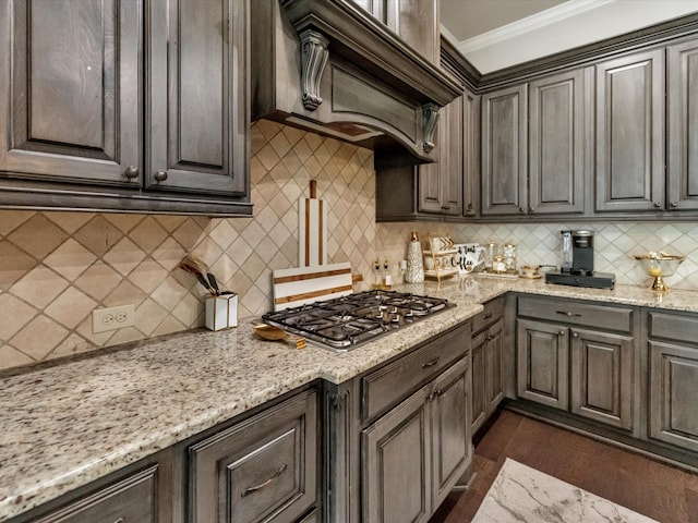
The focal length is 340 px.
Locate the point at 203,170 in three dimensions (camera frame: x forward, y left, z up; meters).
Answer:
(1.08, 0.46, 0.29)

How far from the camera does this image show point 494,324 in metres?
2.37

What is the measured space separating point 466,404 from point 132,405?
1.55 m

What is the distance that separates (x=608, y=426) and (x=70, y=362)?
293cm

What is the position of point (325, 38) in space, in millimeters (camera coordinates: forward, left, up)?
(1326, 90, 861)

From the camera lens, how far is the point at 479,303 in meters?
2.00

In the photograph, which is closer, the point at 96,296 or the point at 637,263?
the point at 96,296

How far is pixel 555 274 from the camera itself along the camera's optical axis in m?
2.63

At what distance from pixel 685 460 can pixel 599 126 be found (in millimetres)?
2170

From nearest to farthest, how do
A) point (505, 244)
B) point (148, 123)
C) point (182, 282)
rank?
point (148, 123)
point (182, 282)
point (505, 244)

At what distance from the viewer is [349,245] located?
2.17m

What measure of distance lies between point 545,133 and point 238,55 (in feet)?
7.93

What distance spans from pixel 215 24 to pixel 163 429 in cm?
117

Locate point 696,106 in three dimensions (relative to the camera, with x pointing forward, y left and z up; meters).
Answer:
(2.10, -2.12, 0.95)

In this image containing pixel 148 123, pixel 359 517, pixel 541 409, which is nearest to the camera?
pixel 148 123

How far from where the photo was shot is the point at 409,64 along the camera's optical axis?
1653 millimetres

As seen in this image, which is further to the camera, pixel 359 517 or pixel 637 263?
pixel 637 263

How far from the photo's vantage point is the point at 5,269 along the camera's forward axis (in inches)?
39.6

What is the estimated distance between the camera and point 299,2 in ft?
4.00

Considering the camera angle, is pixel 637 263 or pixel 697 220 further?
pixel 637 263

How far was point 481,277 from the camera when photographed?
9.69ft

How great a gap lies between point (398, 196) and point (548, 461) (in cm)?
188

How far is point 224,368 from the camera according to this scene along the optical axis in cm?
104
